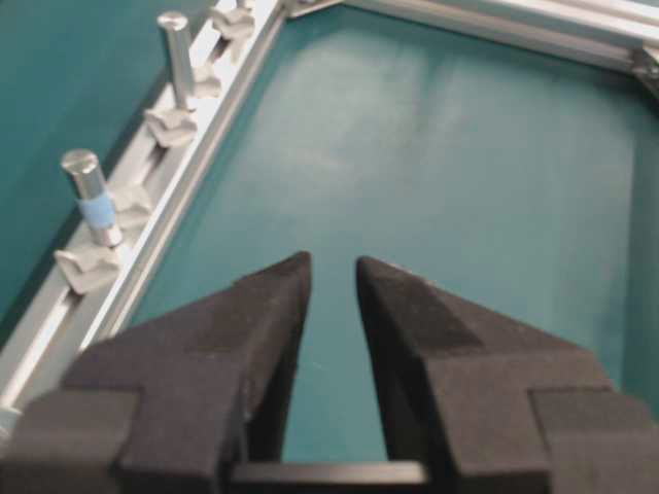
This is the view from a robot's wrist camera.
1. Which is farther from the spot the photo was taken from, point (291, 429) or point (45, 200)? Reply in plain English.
Point (45, 200) lies farther out.
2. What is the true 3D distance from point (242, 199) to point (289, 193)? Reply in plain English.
Just about 24 mm.
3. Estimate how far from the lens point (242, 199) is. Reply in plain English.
Maybe 326 mm.
